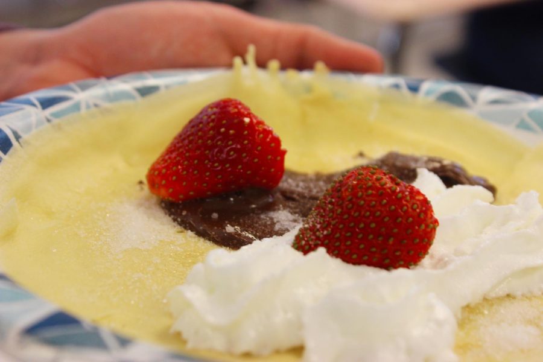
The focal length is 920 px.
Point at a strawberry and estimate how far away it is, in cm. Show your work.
Position in the image: (371, 221)
Edges: (304, 221), (437, 221)
Size in pixels = 437 - 304 = 133 px
Actual size ≈ 3.2 cm
Depth = focal length * actual size / size in pixels = 920 * 3.2 / 133 = 22.1 cm
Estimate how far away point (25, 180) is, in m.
0.264
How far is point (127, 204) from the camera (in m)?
0.269
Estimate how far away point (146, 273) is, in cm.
23.4
